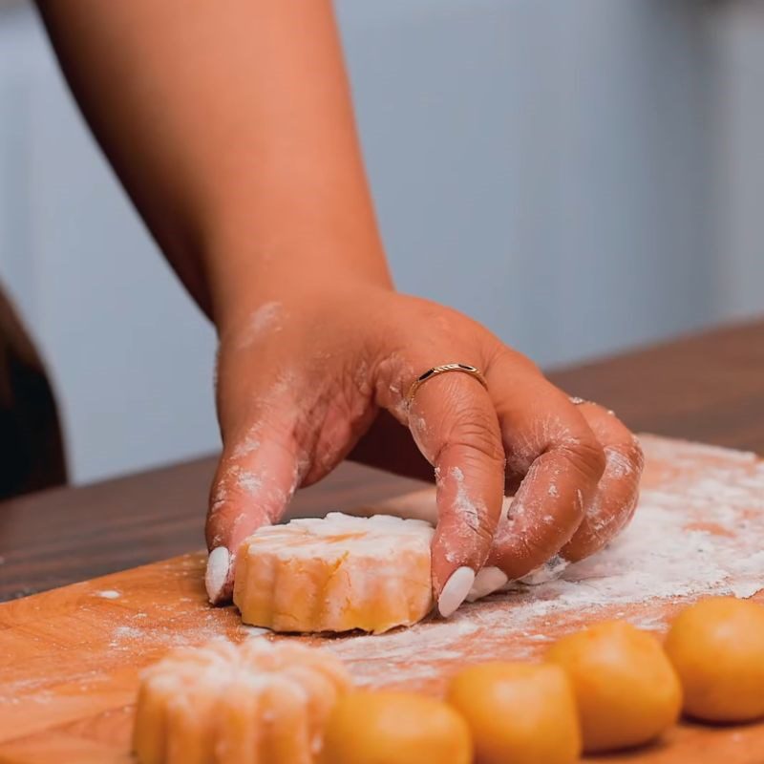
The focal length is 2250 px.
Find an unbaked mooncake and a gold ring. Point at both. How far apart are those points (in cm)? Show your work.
Unbaked mooncake: pixel (336, 574), depth ≈ 60.2 cm
Gold ring: pixel (442, 371), depth ≈ 64.8 cm
Gap in the image plane ≈ 6.2 cm
Depth gap = 64.8 − 60.2 = 4.6 cm
Straight-line distance = √(gap in the image plane² + depth gap²) = √(6.2² + 4.6²) = 7.7 cm
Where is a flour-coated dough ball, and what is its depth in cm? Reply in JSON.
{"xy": [619, 685], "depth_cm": 51.3}
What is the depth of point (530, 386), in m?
0.659
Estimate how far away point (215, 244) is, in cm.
73.9
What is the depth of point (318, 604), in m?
0.603
